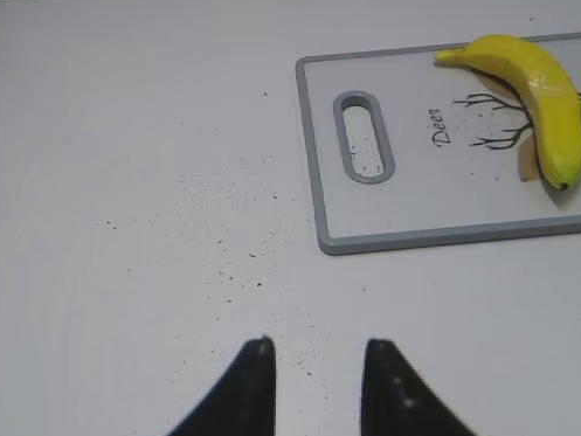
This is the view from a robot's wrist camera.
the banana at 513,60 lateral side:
Right.
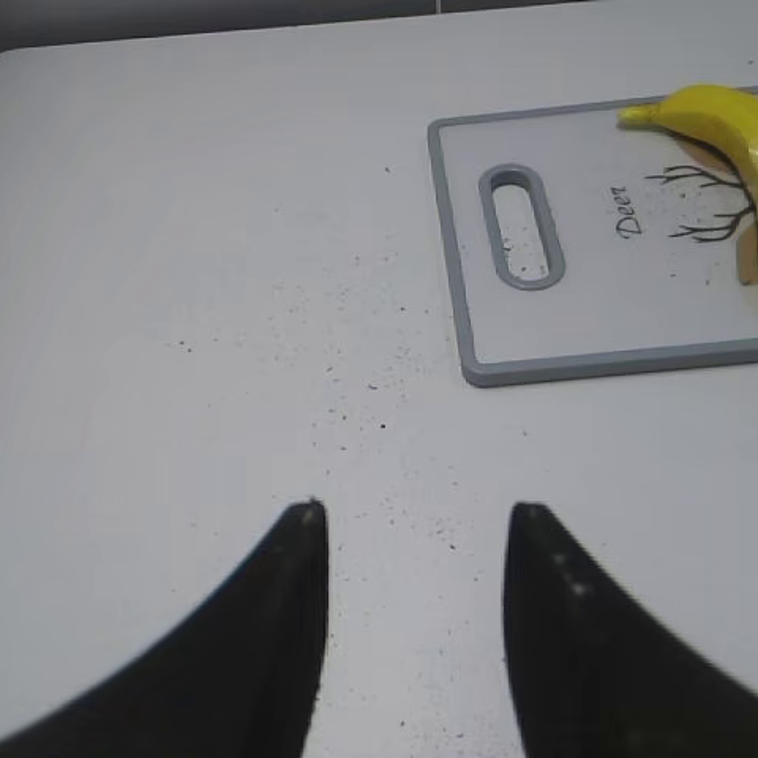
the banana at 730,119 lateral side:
Right.
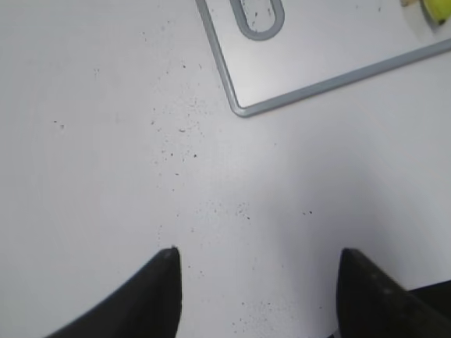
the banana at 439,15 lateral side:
Right.
